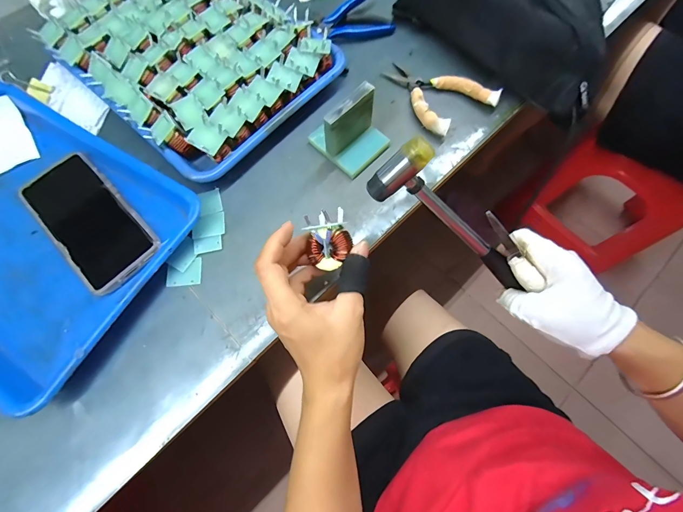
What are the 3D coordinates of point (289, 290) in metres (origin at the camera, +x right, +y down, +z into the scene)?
(-0.039, 0.026, 0.242)

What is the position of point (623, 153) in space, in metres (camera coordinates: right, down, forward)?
(0.651, -0.236, 0.741)

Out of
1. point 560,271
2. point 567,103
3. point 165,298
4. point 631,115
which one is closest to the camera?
point 560,271

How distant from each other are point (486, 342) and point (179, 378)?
0.46 meters

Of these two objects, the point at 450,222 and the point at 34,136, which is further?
the point at 34,136

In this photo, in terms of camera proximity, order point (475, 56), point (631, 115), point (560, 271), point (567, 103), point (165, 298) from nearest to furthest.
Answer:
point (560, 271), point (165, 298), point (567, 103), point (475, 56), point (631, 115)

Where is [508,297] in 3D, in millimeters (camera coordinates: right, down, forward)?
(155, 38, 297)

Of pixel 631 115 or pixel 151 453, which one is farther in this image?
pixel 631 115

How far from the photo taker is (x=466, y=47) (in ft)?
1.33

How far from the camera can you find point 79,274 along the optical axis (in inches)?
13.02

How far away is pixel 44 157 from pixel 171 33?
21.2 centimetres

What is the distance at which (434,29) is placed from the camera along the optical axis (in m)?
0.42

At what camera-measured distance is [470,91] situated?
0.40m

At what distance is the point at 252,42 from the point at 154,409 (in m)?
0.42

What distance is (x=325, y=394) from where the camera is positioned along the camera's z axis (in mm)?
245

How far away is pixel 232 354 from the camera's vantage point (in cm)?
31.0

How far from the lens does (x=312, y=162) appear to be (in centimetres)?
37.8

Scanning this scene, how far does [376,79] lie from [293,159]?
0.16 m

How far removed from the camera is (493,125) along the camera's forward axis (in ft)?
1.32

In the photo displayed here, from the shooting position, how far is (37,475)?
0.930 ft

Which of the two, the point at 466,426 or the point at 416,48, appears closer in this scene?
the point at 466,426

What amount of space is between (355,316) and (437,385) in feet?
0.91

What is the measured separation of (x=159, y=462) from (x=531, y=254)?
119.1 centimetres
